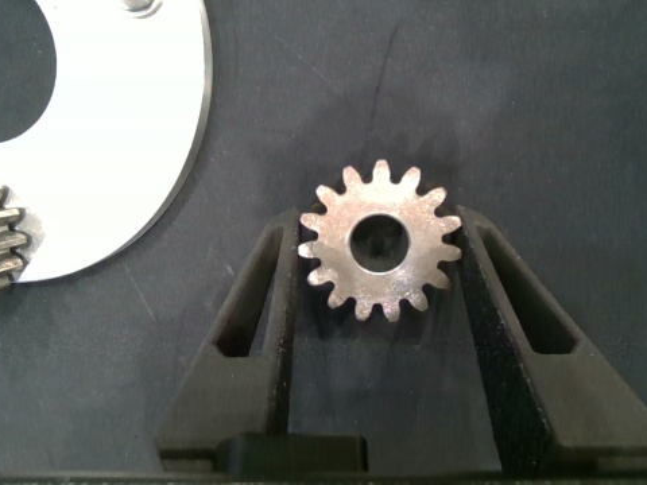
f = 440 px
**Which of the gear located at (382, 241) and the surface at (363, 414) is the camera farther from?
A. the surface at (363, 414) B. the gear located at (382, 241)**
A.

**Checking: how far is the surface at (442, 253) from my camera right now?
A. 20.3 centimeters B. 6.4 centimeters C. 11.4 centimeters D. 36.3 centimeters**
C.

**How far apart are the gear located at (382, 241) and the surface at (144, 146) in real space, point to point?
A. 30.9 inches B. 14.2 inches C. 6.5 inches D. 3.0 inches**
D.

